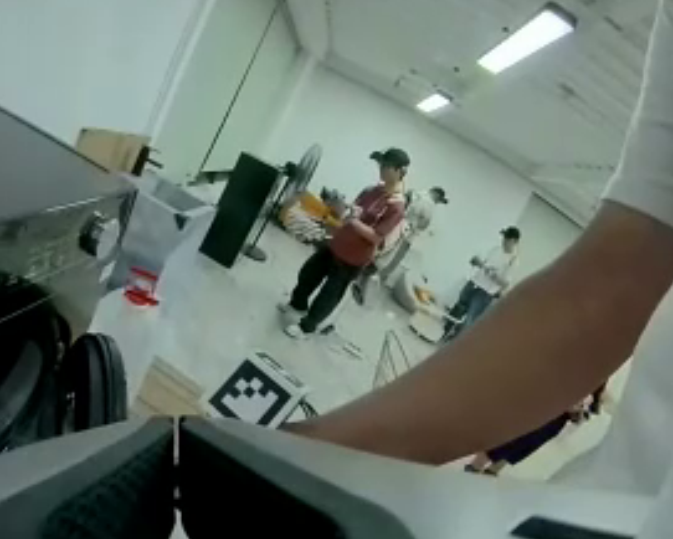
Depth to the point at [351, 150], please.
a. 487 centimetres
b. 238 centimetres

a

From where this photo was taken, how far away is the point at [381, 68]?
a. 698 centimetres
b. 472 centimetres

b

In this picture, how far from the camera is the point at [480, 190]?
a. 510 centimetres
b. 238 centimetres

a

